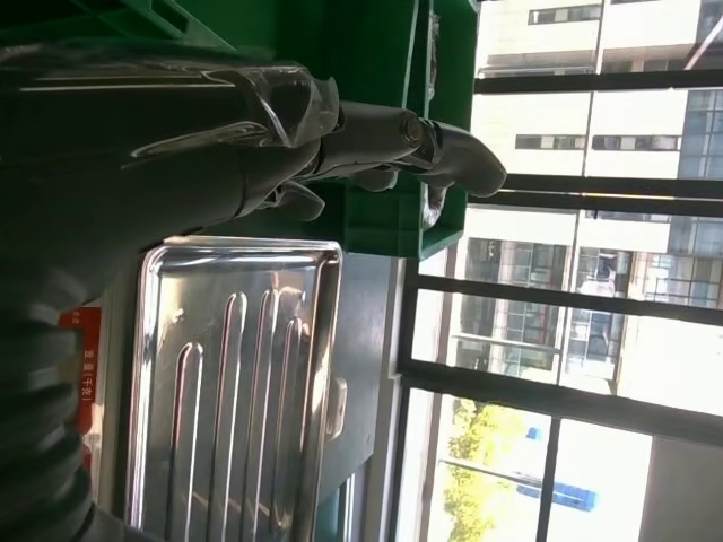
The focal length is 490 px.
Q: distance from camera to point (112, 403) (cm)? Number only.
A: 22.3
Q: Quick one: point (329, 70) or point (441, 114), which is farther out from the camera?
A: point (441, 114)
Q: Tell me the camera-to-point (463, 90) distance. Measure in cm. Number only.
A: 61.0
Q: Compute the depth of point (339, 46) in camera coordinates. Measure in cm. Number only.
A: 44.6
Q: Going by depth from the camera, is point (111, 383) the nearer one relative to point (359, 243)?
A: yes
